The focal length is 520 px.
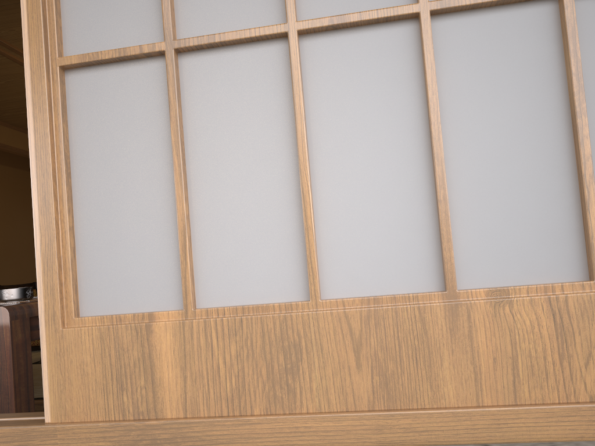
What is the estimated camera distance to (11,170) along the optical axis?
24.7 feet

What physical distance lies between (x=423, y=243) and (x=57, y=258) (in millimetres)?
3322

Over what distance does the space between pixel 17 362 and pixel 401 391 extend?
3.64ft

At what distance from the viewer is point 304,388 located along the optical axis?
0.50 metres

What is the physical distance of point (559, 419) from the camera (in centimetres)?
46

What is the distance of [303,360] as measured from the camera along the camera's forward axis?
1.66 ft

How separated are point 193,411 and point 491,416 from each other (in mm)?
287

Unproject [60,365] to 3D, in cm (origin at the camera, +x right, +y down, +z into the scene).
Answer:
(-25, 14, 54)

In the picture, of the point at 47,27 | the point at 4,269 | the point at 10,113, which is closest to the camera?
the point at 47,27

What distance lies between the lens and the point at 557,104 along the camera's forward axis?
3.40 metres

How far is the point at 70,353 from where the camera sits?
1.78 feet

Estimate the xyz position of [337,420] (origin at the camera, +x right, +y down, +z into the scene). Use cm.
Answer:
(4, 18, 49)

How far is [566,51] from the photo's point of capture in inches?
19.4

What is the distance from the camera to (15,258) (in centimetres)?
744

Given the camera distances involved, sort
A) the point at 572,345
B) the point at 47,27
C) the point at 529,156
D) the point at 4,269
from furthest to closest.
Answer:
1. the point at 4,269
2. the point at 529,156
3. the point at 47,27
4. the point at 572,345

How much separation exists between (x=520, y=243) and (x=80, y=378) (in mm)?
3494

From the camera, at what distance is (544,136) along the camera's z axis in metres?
3.40

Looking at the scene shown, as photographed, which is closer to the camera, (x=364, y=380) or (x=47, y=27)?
(x=364, y=380)

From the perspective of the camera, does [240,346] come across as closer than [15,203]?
Yes

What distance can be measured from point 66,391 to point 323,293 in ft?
10.9

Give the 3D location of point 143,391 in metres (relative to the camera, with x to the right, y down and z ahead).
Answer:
(-0.16, 0.16, 0.53)

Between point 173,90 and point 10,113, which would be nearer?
point 173,90

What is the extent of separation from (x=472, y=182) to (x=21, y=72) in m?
4.16
